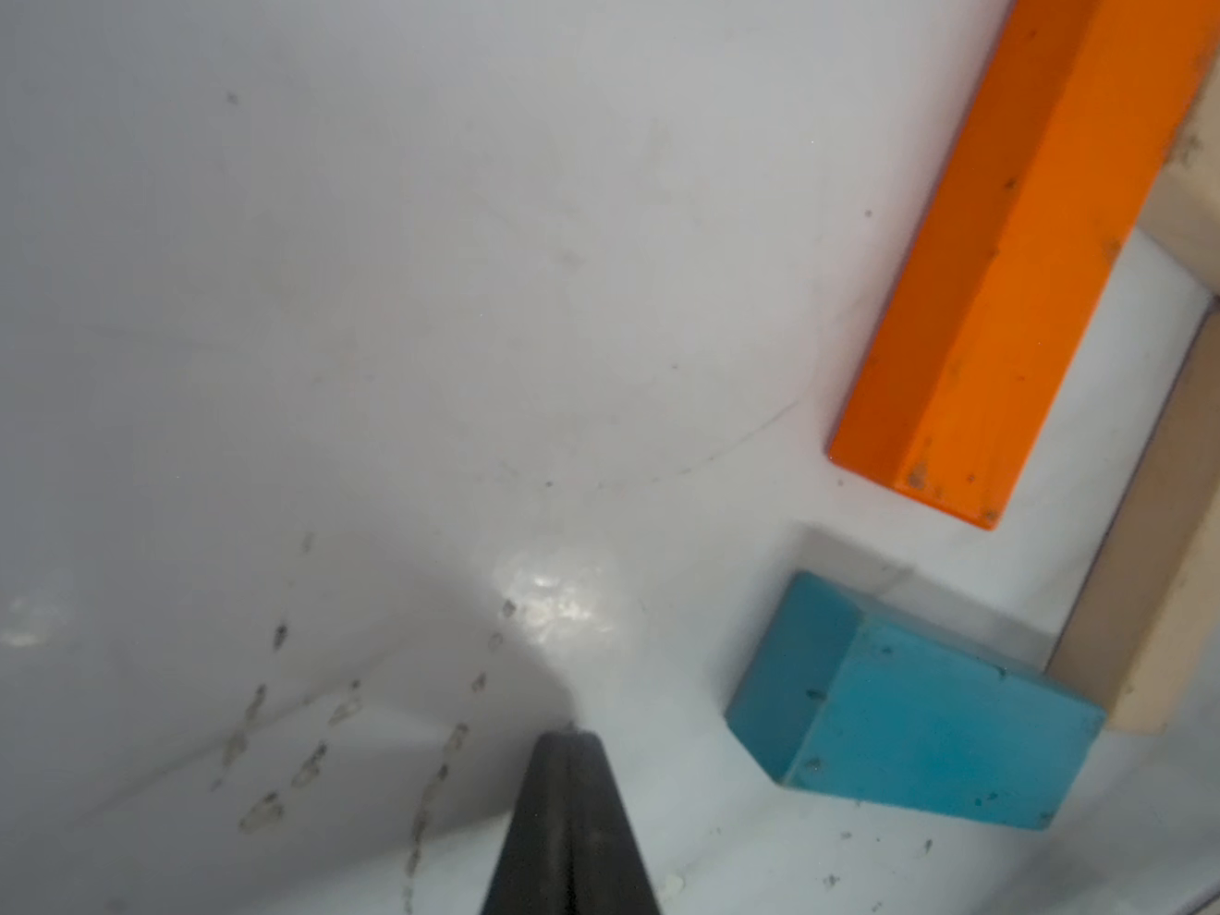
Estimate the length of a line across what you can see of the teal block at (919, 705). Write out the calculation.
Physical span ~ 3.0 cm
Opposite edges: (877, 802), (951, 635)
Span in pixels = sqrt((951 - 877)**2 + (802 - 635)**2) = 183 px
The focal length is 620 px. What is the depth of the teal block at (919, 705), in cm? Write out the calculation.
Distance from the camera = focal length * physical span / span in pixels = 620 * 3.0 / 183 = 10.2 cm
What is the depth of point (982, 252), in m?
0.087
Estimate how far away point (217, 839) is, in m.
0.079
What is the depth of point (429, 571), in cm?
8.1
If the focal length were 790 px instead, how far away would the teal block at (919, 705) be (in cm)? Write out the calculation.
Distance from the camera = focal length * physical span / span in pixels = 790 * 3.0 / 183 = 13.0 cm
